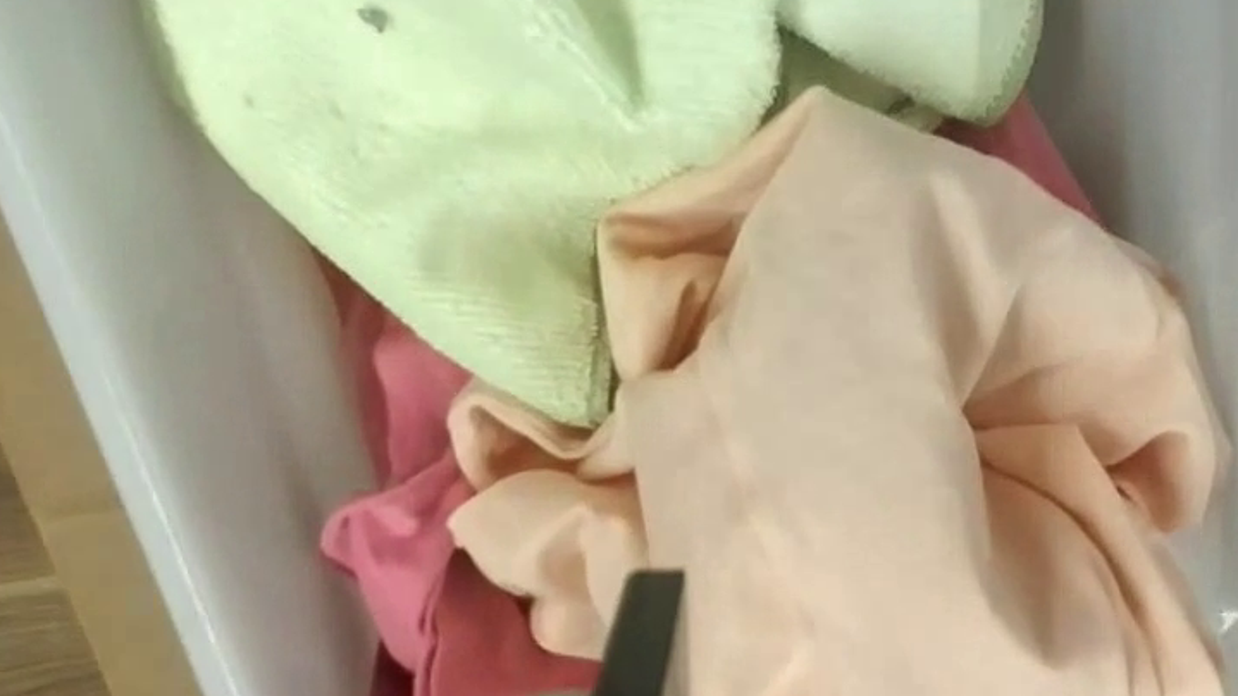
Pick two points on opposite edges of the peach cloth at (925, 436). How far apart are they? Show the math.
Physical size ≈ 18.5 cm
Endpoints: (451, 436), (1221, 436)
Size in pixels = 1221 - 451 = 770 px
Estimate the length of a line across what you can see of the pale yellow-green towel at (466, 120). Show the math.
Physical size ≈ 12.8 cm
Endpoints: (195, 120), (758, 120)
Size in pixels = 758 - 195 = 563 px
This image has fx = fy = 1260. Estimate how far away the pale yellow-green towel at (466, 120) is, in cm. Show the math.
Distance from the camera = focal length × physical size / size in pixels = 1260 × 12.8 / 563 = 28.6 cm
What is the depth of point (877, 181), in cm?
25.8
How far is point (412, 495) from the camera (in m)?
0.33
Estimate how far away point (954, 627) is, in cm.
25.4
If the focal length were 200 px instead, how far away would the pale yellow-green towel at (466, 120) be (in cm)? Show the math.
Distance from the camera = focal length × physical size / size in pixels = 200 × 12.8 / 563 = 4.5 cm
